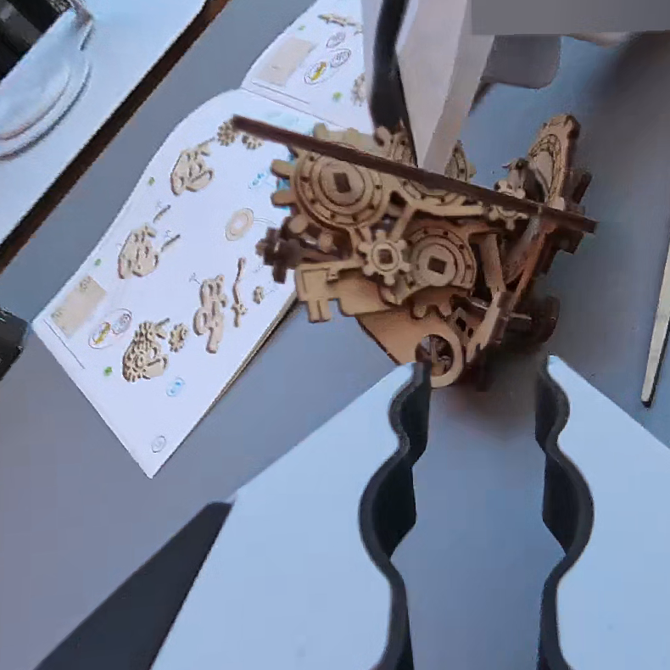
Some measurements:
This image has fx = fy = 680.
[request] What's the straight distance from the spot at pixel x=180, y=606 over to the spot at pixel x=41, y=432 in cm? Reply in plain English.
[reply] It comes to 25.2 centimetres.
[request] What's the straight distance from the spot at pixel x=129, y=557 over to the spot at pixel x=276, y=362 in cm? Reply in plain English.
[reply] It comes to 8.2 centimetres.
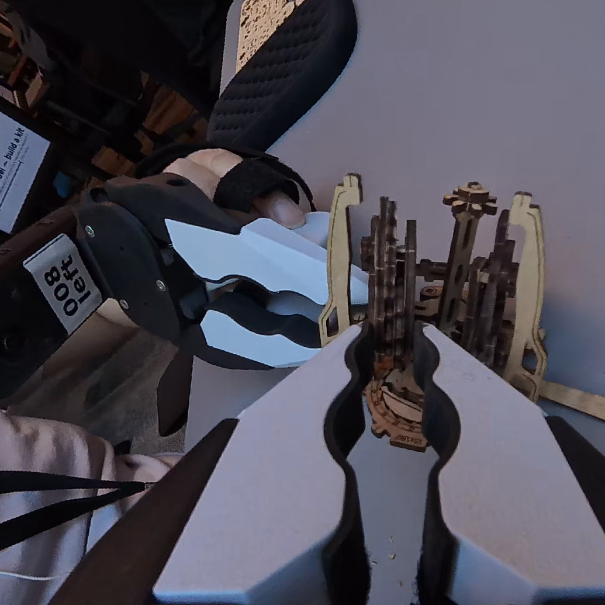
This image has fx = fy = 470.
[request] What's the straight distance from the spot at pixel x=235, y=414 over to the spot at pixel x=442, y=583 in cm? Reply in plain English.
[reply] It comes to 24.5 centimetres.
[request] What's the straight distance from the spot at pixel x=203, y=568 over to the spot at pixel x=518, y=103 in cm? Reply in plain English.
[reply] It comes to 24.2 centimetres.
